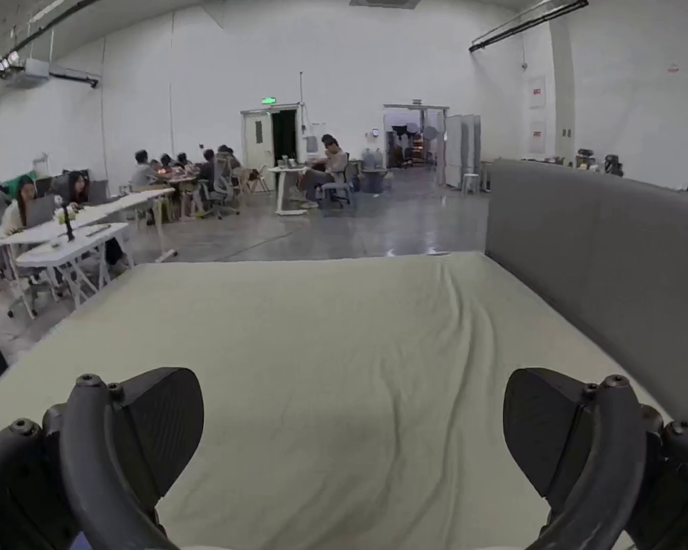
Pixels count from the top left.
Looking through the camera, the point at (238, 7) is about 4.79 m away.
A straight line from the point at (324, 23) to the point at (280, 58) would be 1.40 m long.
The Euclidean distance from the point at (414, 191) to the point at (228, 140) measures 4.69 m.
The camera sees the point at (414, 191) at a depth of 6.33 m.
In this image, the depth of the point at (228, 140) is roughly 6.27 m.
